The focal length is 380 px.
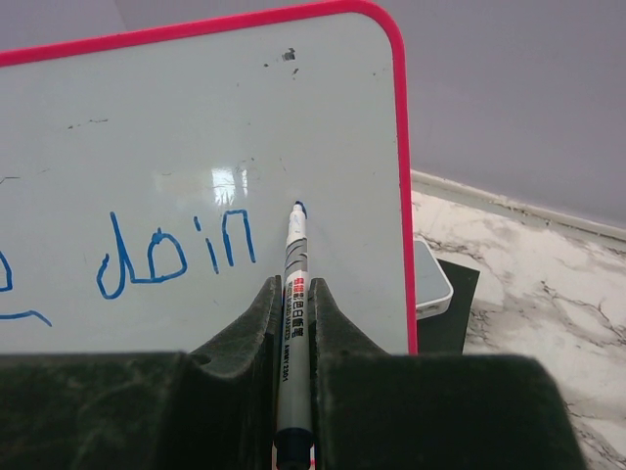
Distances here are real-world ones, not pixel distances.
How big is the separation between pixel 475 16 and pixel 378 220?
0.951 feet

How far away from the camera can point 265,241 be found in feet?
0.69

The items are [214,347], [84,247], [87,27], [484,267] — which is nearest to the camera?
[214,347]

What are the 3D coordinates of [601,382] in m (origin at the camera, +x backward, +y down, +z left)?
(-0.327, 0.125, -0.246)

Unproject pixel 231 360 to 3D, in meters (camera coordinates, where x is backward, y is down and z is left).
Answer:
(-0.075, 0.024, 0.017)

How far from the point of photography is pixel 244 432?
0.06 metres

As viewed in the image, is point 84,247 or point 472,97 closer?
point 84,247

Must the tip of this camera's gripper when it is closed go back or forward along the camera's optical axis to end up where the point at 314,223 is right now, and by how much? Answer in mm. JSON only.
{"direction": "forward", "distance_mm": 58}

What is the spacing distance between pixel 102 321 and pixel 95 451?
0.736 feet

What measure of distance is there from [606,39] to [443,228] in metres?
0.23

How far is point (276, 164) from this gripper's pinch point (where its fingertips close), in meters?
0.07

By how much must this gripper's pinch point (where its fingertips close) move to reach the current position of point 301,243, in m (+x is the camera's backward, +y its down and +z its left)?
(-0.022, -0.017, 0.001)

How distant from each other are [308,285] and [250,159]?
0.264ft

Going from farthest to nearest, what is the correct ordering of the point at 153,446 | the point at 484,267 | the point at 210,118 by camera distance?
the point at 484,267
the point at 210,118
the point at 153,446

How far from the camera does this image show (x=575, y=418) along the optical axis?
310mm

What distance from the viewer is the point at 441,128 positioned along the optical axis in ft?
1.55

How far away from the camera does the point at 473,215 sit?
46.8 cm

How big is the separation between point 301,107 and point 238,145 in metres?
0.04

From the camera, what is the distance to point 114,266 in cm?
21.1

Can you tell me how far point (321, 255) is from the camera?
0.702 ft

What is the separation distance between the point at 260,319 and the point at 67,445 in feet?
0.24

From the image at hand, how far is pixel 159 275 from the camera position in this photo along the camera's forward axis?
0.21 meters

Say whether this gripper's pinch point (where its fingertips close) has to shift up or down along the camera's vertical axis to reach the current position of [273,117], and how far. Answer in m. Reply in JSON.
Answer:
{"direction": "up", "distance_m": 0.078}

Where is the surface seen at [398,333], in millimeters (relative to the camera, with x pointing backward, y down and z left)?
(-239, 59, -51)

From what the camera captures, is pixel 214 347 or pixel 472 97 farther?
pixel 472 97

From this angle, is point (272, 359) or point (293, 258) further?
point (293, 258)

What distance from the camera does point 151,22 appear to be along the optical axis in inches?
23.14
